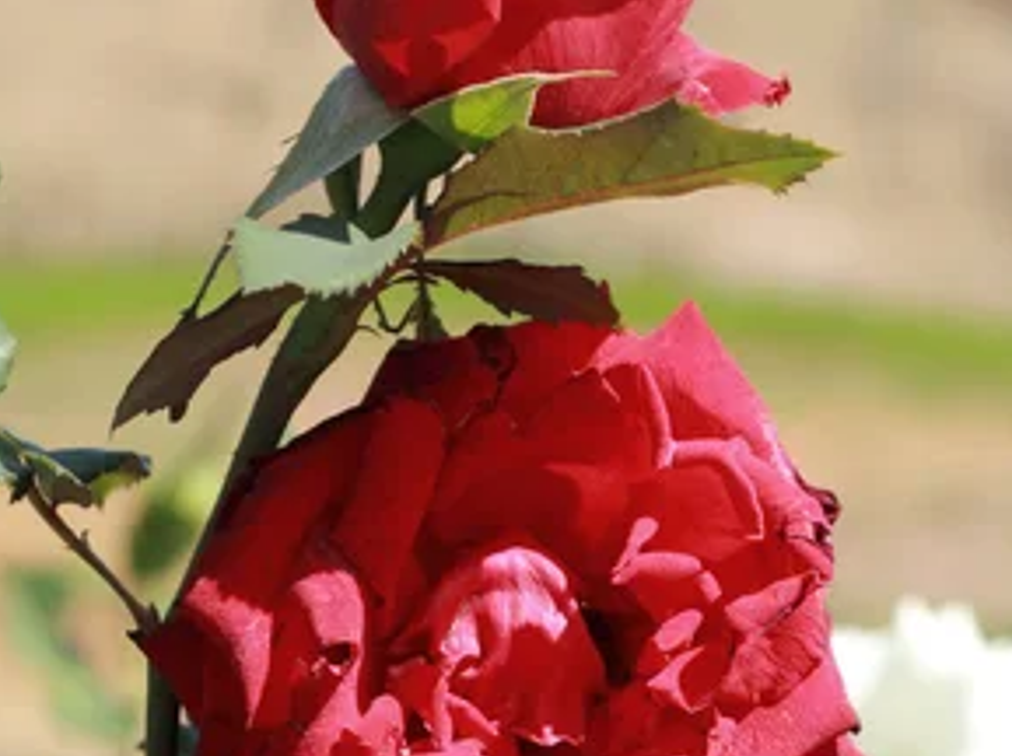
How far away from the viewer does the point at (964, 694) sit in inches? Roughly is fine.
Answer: Around 36 inches.
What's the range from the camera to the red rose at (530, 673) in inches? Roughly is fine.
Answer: Around 24 inches.
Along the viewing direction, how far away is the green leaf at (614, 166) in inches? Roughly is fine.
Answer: Around 24 inches.
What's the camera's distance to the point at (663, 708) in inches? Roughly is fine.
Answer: Around 24 inches.
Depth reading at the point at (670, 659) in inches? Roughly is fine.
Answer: Around 24 inches.
